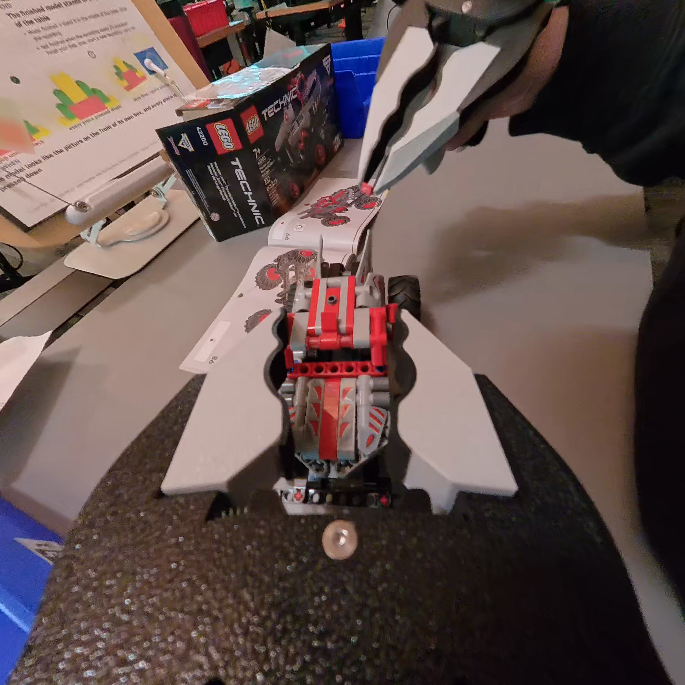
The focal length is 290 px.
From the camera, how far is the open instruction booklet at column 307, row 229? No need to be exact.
Approximately 38 centimeters.
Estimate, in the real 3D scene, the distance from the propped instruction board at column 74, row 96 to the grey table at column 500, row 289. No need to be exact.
Approximately 50 centimeters.
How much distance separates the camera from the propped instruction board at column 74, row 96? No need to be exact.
Approximately 31 centimeters.
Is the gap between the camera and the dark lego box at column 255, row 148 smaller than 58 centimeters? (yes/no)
Yes.
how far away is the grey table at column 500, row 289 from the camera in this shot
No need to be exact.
Approximately 29 centimeters.
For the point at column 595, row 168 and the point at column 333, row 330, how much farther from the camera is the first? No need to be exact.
Approximately 24 centimeters.
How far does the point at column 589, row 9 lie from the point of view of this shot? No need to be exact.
Approximately 19 centimeters.
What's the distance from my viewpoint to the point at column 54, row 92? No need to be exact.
Approximately 30 centimeters.
